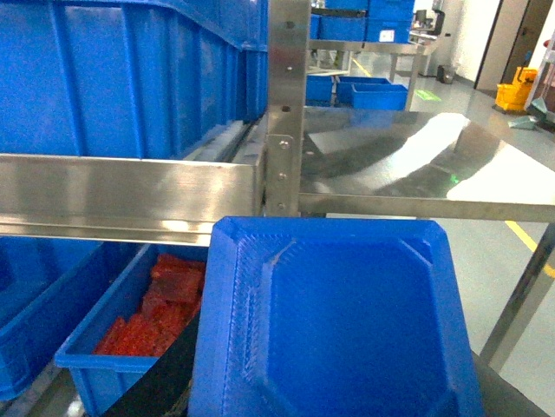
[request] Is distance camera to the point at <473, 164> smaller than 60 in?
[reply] Yep
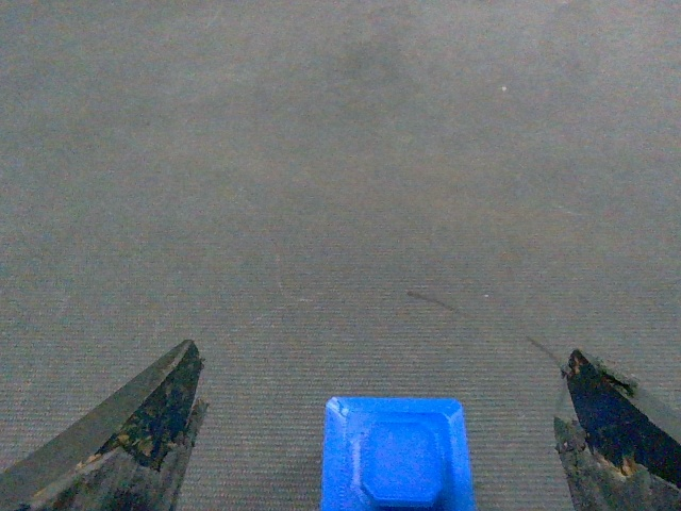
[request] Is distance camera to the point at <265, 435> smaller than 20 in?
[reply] Yep
